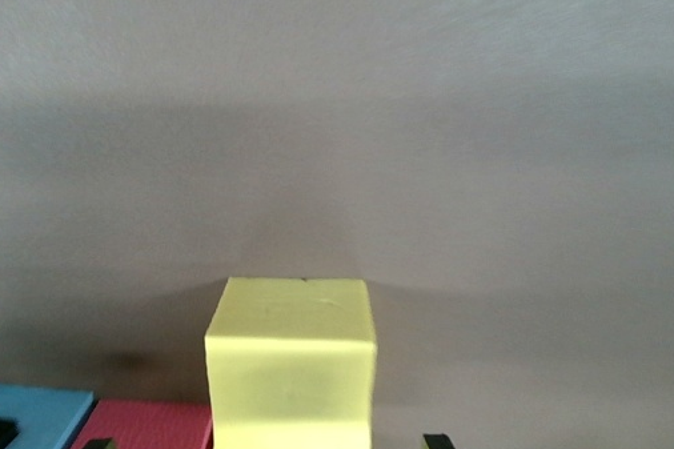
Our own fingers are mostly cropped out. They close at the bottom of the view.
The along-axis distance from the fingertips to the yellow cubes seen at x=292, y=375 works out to 0.022 metres.
